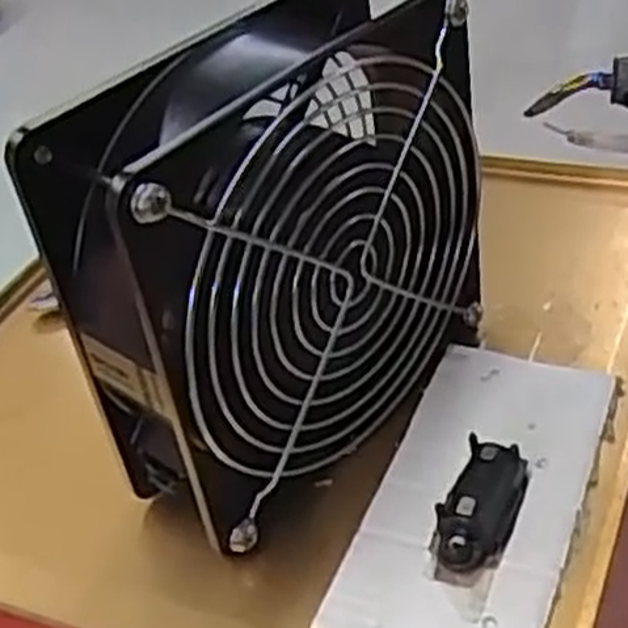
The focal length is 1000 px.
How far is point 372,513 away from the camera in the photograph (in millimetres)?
276

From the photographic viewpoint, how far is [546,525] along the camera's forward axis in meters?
0.263

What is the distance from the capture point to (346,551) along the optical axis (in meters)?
0.270

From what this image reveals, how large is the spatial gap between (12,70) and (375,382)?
0.555m

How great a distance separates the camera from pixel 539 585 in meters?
0.250

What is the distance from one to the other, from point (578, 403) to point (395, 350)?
0.187ft

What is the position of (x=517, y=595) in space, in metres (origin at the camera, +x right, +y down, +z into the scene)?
(0.051, 0.069, 0.248)

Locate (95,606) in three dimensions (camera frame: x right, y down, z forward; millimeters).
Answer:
(-57, 77, 279)

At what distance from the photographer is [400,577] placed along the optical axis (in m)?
0.260

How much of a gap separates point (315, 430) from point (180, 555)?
1.95 inches

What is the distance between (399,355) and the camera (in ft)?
0.969

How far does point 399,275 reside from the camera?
0.278 metres

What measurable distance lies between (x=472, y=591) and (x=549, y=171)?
0.193 meters

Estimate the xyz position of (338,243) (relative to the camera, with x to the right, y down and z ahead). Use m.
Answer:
(0.007, -0.019, 0.259)

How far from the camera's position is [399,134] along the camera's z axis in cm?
25.6

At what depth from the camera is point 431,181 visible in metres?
0.275

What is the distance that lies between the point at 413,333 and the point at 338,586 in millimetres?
76
